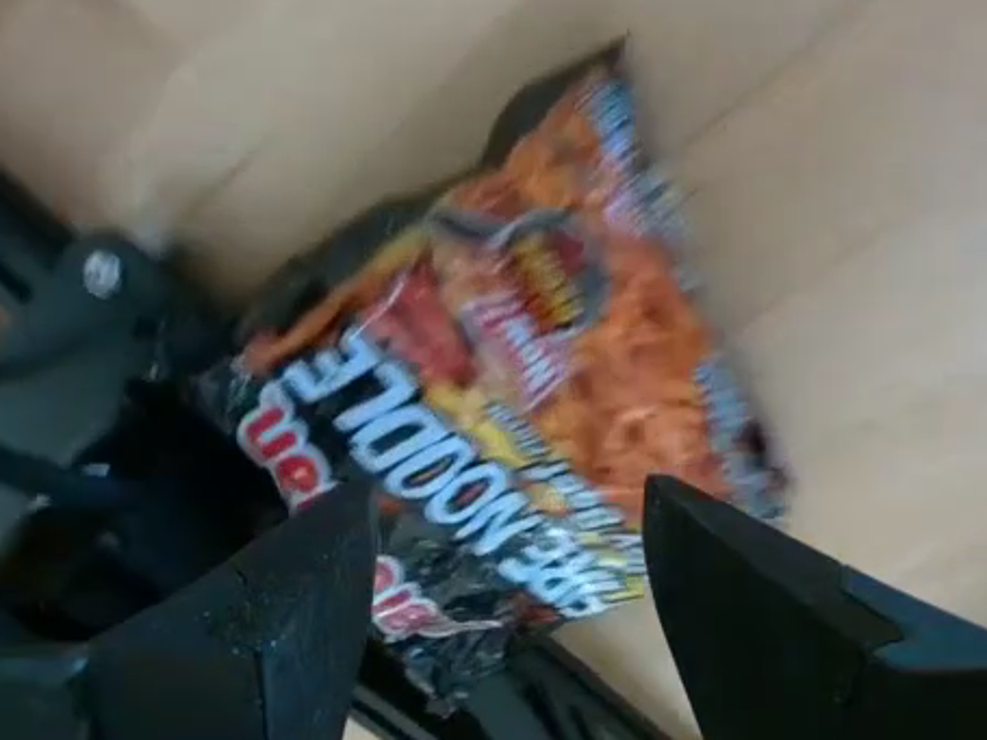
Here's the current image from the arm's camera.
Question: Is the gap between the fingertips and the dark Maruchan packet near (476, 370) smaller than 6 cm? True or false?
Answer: True.

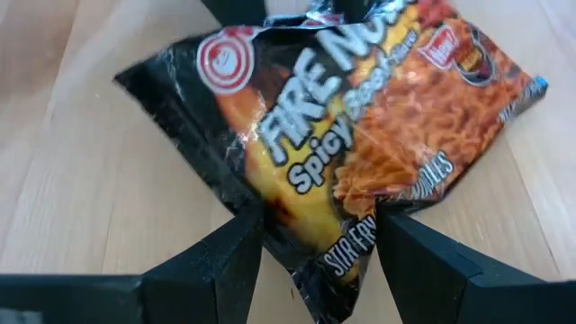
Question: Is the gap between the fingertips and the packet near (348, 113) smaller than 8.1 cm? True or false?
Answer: True.

